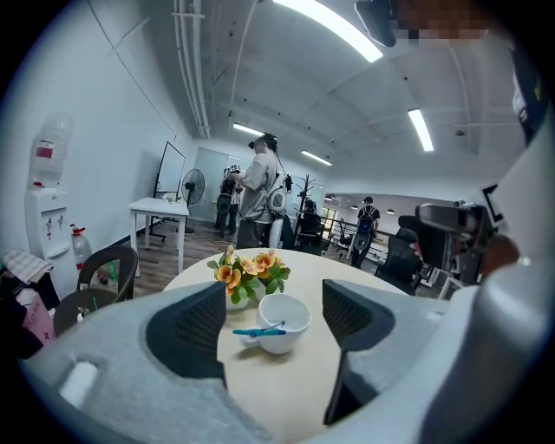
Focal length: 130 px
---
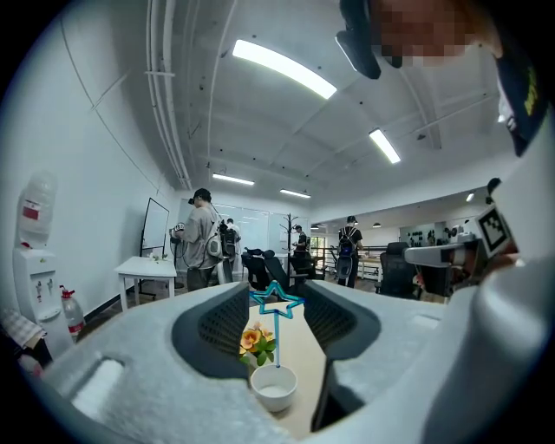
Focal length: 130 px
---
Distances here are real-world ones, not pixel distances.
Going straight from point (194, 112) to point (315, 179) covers 4.66 m.
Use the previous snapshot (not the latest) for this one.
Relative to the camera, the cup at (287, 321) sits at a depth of 0.25 m.
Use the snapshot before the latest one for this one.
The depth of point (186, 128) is 2.73 m.
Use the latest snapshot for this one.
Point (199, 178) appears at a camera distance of 4.15 m.
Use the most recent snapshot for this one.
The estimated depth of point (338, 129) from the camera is 2.62 m.
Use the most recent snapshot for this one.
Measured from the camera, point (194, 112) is 2.09 m away.
